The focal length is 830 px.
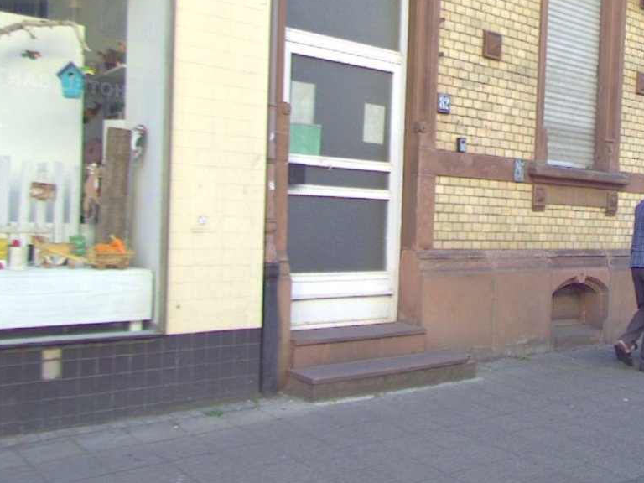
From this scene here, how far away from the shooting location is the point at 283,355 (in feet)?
19.5

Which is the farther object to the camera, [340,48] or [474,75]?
[474,75]

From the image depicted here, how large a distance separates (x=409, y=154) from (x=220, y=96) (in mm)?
2005

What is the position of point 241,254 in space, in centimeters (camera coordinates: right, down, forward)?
(-53, 8, 562)

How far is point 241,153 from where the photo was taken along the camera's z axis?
18.3 feet

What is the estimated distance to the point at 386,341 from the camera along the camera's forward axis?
6.43 m

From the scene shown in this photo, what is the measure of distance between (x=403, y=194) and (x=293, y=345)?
5.56 feet

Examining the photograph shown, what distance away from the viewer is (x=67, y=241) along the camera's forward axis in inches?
201

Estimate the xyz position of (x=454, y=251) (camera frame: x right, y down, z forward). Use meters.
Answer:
(1.14, 0.08, 7.06)

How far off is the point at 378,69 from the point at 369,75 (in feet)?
0.36

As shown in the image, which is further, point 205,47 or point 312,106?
point 312,106

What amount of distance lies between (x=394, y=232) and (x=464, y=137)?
1.01 m

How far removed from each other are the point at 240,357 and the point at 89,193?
1.39 metres

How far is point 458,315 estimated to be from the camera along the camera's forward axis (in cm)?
702

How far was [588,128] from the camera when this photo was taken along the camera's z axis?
27.9 ft

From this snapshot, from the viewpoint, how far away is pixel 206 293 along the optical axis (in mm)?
5467

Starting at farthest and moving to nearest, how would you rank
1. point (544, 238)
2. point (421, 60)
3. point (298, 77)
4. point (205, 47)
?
point (544, 238)
point (421, 60)
point (298, 77)
point (205, 47)

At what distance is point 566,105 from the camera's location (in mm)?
8259

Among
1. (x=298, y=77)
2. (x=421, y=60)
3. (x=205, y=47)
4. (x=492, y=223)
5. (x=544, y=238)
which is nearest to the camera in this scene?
(x=205, y=47)

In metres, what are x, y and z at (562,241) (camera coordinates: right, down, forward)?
(2.37, 0.01, 8.00)

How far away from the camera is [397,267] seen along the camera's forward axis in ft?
22.9

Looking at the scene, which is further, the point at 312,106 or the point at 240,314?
the point at 312,106

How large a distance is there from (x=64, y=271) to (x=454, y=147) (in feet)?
11.3
